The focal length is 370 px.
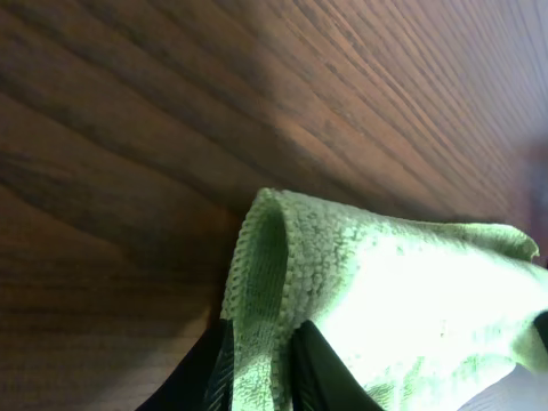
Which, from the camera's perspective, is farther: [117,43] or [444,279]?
[444,279]

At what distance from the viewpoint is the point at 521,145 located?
31.0 cm

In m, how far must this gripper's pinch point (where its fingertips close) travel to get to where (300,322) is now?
0.013

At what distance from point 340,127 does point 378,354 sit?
9.3 cm

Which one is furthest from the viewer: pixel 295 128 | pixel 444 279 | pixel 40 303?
pixel 444 279

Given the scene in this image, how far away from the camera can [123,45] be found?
81 millimetres

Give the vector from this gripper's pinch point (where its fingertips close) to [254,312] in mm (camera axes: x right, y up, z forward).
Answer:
(-1, 3, 12)

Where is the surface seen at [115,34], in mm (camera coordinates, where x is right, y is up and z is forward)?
(-35, 38, 80)

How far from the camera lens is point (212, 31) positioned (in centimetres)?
9.7

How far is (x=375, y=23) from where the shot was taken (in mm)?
146

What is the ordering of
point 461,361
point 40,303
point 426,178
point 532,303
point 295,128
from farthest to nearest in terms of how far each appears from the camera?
1. point 532,303
2. point 461,361
3. point 426,178
4. point 295,128
5. point 40,303

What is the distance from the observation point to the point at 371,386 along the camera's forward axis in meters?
0.157

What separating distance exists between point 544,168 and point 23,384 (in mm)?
448

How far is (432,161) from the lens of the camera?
0.648ft

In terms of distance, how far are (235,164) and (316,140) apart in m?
0.037

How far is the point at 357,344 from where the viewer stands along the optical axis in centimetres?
13.7

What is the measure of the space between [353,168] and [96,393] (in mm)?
114

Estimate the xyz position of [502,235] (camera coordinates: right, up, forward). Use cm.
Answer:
(16.0, -2.1, 26.4)

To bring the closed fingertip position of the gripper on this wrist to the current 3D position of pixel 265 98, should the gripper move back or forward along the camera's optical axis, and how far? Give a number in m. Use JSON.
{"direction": "forward", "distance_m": 0.017}

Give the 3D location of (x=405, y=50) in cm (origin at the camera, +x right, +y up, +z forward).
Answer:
(5.8, 6.8, 16.6)

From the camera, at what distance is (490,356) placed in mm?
250

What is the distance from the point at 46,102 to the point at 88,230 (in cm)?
2.8

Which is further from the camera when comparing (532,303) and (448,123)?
(532,303)

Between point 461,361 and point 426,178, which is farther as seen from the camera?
point 461,361

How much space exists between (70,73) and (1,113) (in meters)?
0.015

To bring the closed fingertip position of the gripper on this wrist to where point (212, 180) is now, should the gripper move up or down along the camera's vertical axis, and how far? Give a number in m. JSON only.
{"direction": "up", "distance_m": 0.041}

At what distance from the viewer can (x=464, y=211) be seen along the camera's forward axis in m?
0.240
